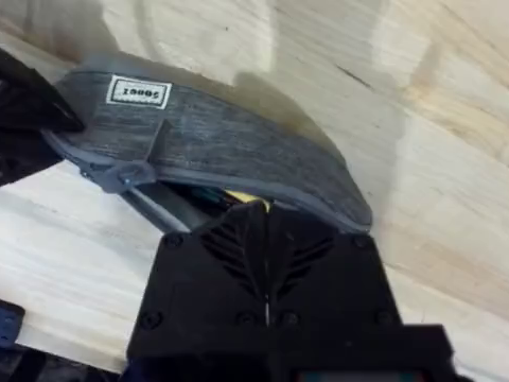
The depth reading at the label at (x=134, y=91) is 24 centimetres.
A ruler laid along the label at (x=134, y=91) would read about 4 centimetres.
